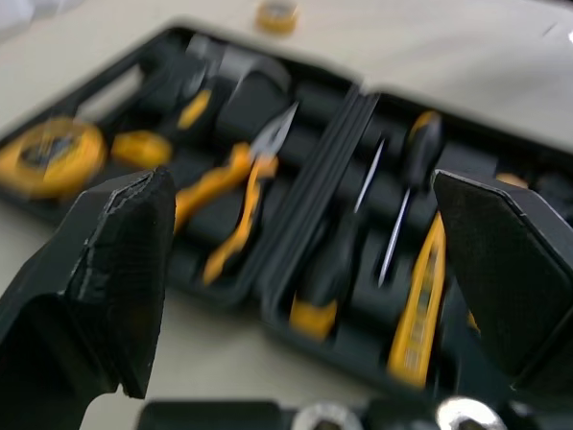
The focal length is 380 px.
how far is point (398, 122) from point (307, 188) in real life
0.103 m
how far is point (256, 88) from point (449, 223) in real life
0.243 m
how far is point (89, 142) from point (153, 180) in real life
0.194 m
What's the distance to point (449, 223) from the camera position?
0.093 m
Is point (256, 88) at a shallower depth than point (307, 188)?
Nope
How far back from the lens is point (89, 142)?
0.244 m
